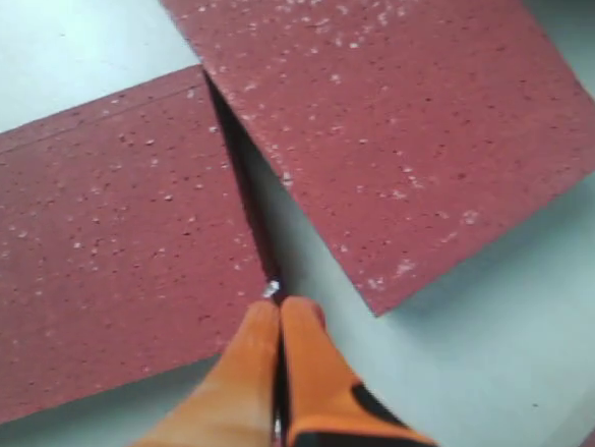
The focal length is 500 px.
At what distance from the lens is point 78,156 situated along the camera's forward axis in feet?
0.691

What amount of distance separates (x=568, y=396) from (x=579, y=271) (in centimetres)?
5.9

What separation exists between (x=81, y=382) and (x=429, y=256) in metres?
0.152

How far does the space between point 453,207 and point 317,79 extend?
0.075m

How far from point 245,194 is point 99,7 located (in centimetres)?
13.4

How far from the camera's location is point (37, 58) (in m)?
0.261

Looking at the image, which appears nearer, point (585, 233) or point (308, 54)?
point (308, 54)

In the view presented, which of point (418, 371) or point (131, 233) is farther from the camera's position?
point (418, 371)

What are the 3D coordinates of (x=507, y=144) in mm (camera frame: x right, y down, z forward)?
(83, -32, 201)

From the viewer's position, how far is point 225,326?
20.7 centimetres

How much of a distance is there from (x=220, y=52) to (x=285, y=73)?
0.029 meters

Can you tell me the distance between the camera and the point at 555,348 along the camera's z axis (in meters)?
0.244

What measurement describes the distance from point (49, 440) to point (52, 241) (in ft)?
0.369

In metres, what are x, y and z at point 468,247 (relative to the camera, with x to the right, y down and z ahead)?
(0.068, 0.010, 0.202)

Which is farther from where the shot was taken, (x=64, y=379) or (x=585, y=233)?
(x=585, y=233)

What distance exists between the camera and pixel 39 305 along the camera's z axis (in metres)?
0.212

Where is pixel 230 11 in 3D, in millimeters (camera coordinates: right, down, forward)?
(-28, -89, 208)

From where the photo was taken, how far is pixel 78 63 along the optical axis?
0.259 m

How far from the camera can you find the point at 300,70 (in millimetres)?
206

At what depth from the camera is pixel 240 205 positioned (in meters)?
0.207

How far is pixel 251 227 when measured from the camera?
211 mm
